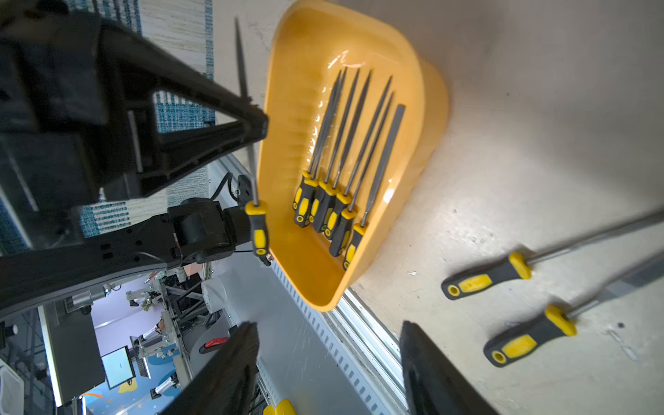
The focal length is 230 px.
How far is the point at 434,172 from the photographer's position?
0.19 meters

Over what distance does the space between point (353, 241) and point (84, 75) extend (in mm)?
225

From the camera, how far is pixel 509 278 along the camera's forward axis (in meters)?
0.16

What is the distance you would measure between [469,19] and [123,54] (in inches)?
7.58

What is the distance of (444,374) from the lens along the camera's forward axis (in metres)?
0.07

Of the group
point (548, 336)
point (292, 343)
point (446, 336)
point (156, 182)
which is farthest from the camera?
point (292, 343)

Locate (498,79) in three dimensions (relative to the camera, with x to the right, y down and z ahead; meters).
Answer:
(0.109, -0.076, 0.149)

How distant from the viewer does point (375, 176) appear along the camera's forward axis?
22.6 centimetres

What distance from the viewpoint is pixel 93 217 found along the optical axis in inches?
20.89

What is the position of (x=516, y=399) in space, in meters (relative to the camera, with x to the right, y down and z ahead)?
(0.145, 0.140, 0.180)

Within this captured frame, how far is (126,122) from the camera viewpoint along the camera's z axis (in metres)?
0.10

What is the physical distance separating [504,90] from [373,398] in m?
0.34

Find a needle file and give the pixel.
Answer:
(259, 233)

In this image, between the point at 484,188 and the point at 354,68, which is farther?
the point at 354,68

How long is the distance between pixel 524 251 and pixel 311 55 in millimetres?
235

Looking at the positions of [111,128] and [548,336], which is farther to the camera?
[548,336]

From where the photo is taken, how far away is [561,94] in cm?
13.0

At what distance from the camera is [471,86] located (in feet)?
0.53
